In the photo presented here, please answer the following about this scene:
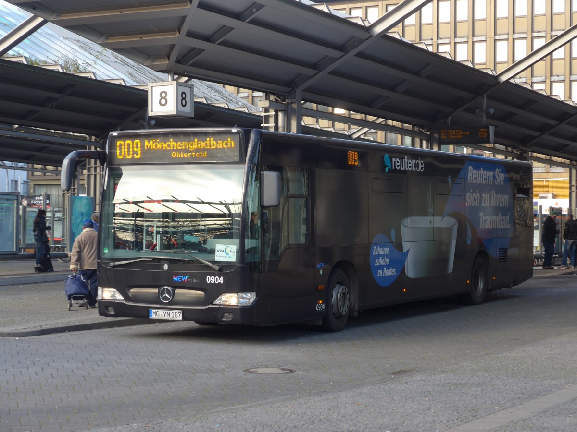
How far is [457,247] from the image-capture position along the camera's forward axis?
1569cm

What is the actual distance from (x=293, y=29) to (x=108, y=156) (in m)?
6.49

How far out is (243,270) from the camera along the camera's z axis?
34.2 feet

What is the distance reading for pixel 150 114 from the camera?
1658 cm

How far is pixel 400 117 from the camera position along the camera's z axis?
25438 millimetres

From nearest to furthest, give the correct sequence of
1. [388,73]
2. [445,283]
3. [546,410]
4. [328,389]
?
[546,410]
[328,389]
[445,283]
[388,73]

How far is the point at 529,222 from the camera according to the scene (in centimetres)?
1883

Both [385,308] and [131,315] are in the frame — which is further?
[385,308]

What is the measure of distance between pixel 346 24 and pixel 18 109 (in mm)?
9132

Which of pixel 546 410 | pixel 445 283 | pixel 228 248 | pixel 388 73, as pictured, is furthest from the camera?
pixel 388 73

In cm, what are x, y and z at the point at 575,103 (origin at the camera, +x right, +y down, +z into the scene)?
(1012, -396, 2967)

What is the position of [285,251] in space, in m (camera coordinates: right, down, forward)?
(-0.04, 0.47, 11.01)

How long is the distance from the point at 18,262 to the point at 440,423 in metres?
23.6

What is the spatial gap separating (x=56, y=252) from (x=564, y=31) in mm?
18974

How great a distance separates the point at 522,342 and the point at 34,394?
22.7 ft

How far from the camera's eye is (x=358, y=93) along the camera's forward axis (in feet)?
74.1

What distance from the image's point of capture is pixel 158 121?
25.5 meters

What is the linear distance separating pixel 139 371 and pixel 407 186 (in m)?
6.73

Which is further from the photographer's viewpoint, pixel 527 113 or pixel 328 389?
pixel 527 113

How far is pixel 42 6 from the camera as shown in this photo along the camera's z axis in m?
14.7

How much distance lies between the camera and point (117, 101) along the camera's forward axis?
21734 millimetres

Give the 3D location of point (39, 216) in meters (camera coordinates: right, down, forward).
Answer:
(-6.60, 0.02, 22.28)

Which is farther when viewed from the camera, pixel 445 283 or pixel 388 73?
pixel 388 73
